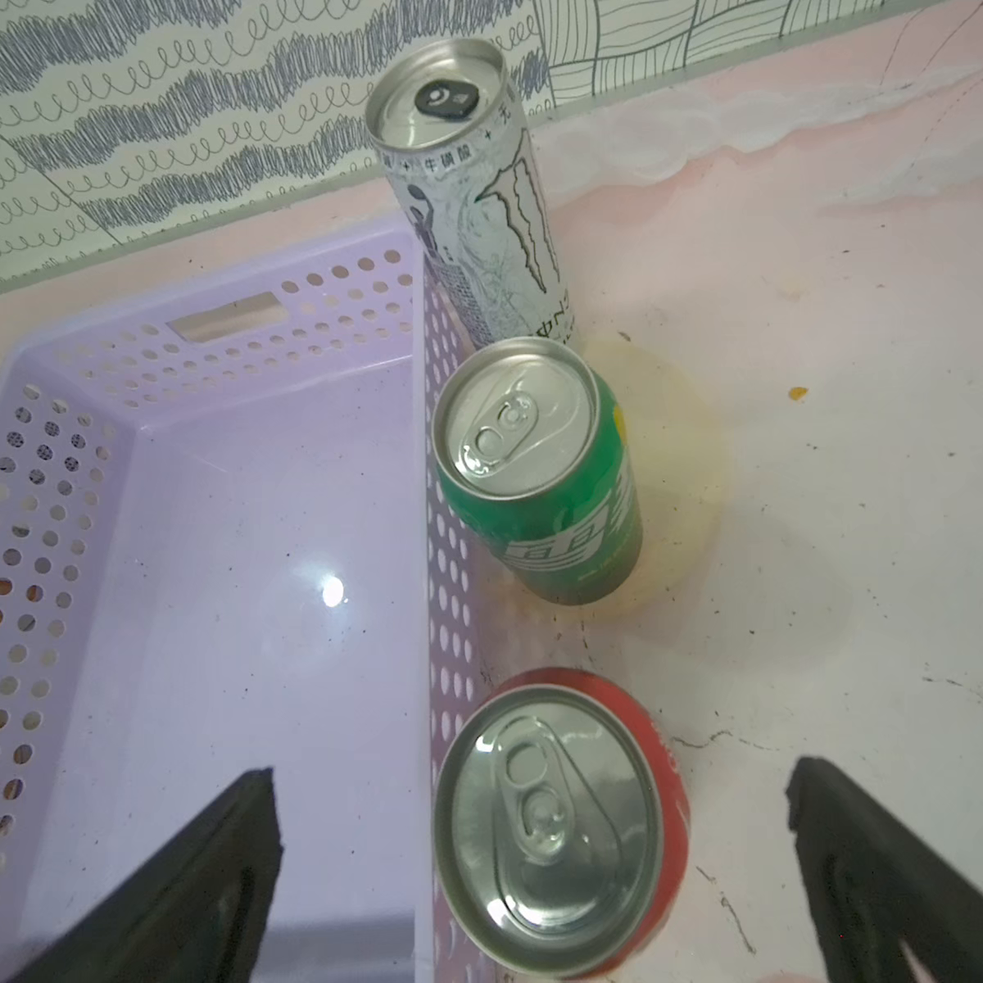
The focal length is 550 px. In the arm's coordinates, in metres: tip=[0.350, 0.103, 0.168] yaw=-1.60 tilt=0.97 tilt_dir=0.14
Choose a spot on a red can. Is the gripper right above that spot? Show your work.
Red can: at (550, 826)
Spot straight below the gripper: (572, 795)
Gap right in the picture ≈ -0.006 m
Gap up in the picture ≈ -0.005 m
Picture right, in the arm's axes = (cos(yaw), sin(yaw)) = (cos(-1.60), sin(-1.60)) = (-0.029, -1.000)
Picture up, in the arm's axes = (-sin(yaw), cos(yaw)) = (1.000, -0.029)
Move = gap right × picture right + gap up × picture up = -0.006 × (-0.029, -1.000) + (-0.005) × (1.000, -0.029) = (-0.005, 0.006) m
Goal = tip + move = (0.350, 0.103) + (-0.005, 0.006) = (0.345, 0.109) m
Length of the move = √((-0.005)² + 0.006²) = 0.008 m
Lined up (within 0.02 m)? 0.008 < 0.02, so yes
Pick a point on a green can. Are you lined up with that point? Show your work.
Green can: at (535, 470)
Spot straight below the gripper: (572, 795)
Gap right in the picture ≈ -0.008 m
Gap up in the picture ≈ 0.080 m
Picture right, in the arm's axes = (cos(yaw), sin(yaw)) = (cos(-1.60), sin(-1.60)) = (-0.029, -1.000)
Picture up, in the arm's axes = (-sin(yaw), cos(yaw)) = (1.000, -0.029)
Move = gap right × picture right + gap up × picture up = -0.008 × (-0.029, -1.000) + 0.080 × (1.000, -0.029) = (0.080, 0.006) m
Goal = tip + move = (0.350, 0.103) + (0.080, 0.006) = (0.430, 0.109) m
Length of the move = √(0.080² + 0.006²) = 0.080 m
Lined up (within 0.02 m)? 0.080 ≥ 0.02, so no
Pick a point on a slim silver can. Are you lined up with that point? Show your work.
Slim silver can: at (473, 195)
Spot straight below the gripper: (572, 795)
Gap right in the picture ≈ -0.027 m
Gap up in the picture ≈ 0.179 m
Picture right, in the arm's axes = (cos(yaw), sin(yaw)) = (cos(-1.60), sin(-1.60)) = (-0.029, -1.000)
Picture up, in the arm's axes = (-sin(yaw), cos(yaw)) = (1.000, -0.029)
Move = gap right × picture right + gap up × picture up = -0.027 × (-0.029, -1.000) + 0.179 × (1.000, -0.029) = (0.180, 0.022) m
Goal = tip + move = (0.350, 0.103) + (0.180, 0.022) = (0.530, 0.125) m
Length of the move = √(0.180² + 0.022²) = 0.181 m
Lined up (within 0.02 m)? 0.181 ≥ 0.02, so no
